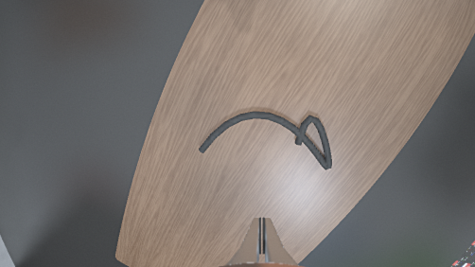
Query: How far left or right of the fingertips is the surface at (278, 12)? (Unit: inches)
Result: Right by 0.5 inches
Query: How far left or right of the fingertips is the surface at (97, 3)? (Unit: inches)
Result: Left by 6.6 inches
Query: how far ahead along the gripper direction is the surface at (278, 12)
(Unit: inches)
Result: 4.6 inches
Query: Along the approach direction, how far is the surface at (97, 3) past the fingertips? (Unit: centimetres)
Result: 12.5 centimetres
